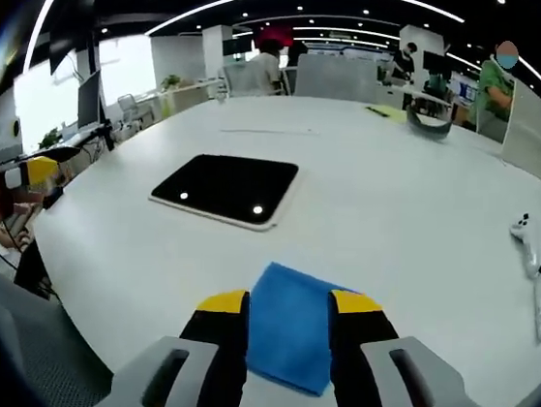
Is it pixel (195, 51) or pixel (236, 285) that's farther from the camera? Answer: pixel (195, 51)
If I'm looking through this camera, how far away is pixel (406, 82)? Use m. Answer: 2.67 m
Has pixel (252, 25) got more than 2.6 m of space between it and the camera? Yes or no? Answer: yes
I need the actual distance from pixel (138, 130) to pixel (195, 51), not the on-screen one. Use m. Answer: 3.62 m
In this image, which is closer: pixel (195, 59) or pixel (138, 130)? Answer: pixel (138, 130)
